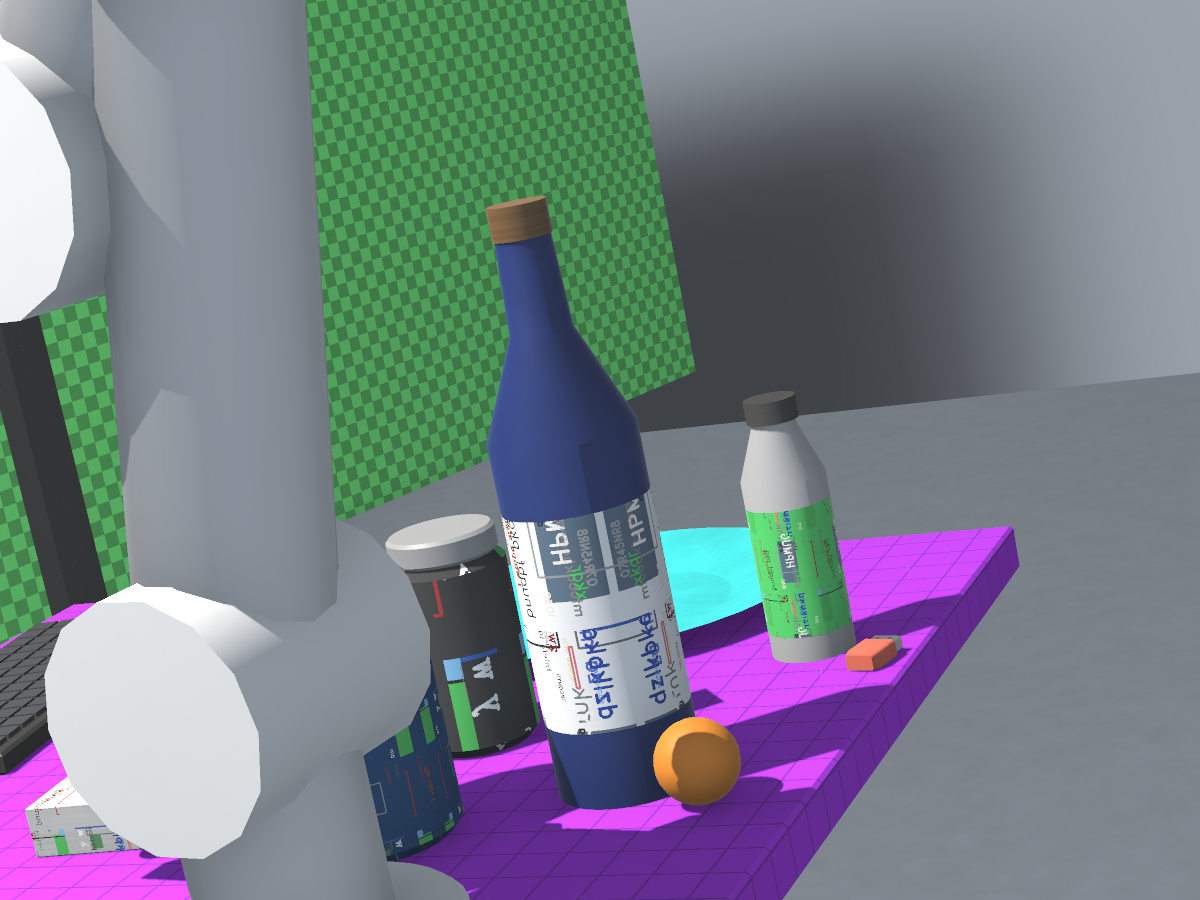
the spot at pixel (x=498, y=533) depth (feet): 18
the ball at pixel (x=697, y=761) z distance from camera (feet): 4
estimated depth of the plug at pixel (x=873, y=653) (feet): 4
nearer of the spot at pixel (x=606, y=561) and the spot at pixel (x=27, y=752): spot at pixel (x=606, y=561)
